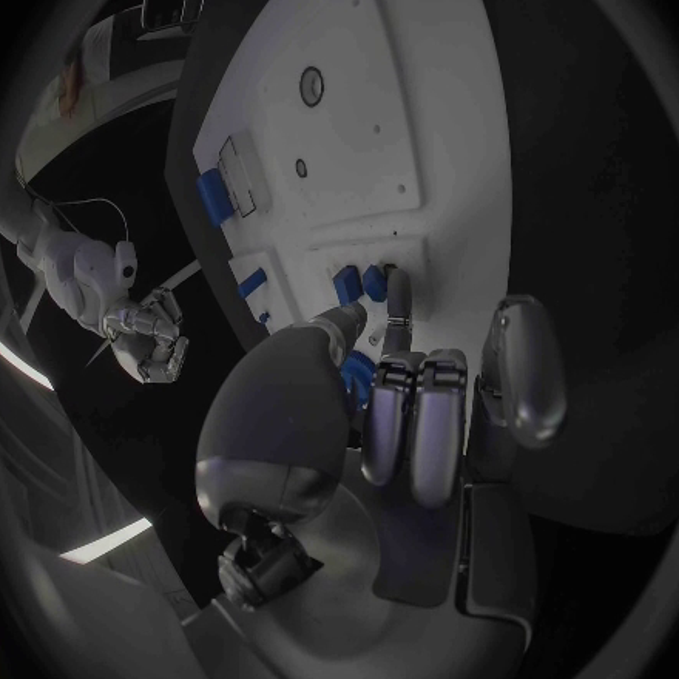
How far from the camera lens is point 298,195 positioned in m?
0.15

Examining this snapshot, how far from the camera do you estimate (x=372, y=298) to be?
13.9 cm

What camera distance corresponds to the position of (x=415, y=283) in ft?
0.41

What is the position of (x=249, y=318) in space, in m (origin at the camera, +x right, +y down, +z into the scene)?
(-0.200, -0.036, 0.438)

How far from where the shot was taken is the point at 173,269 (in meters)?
1.07

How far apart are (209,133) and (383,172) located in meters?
0.26

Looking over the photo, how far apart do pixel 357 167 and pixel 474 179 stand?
0.07 m

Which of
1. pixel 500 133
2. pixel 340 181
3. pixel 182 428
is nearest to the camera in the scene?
pixel 500 133

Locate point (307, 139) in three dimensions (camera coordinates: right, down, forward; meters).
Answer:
(-0.024, -0.110, 0.118)

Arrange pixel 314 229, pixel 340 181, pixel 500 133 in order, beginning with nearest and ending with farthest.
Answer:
pixel 500 133 < pixel 340 181 < pixel 314 229

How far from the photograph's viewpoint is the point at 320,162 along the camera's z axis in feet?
0.40

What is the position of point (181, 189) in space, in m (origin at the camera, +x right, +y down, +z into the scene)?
(-0.385, -0.281, 0.370)

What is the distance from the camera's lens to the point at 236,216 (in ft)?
0.81

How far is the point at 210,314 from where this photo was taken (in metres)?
1.13

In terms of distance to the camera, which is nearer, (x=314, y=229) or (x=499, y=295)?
(x=499, y=295)

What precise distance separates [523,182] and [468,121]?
3.8 cm

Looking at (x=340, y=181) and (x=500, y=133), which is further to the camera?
(x=340, y=181)

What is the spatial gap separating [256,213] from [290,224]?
6.2 cm

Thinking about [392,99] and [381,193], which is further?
[381,193]

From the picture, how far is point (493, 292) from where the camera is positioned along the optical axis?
0.335 feet

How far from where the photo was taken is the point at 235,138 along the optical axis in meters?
0.15

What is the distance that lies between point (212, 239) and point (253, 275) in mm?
227

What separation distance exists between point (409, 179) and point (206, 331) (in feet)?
4.23
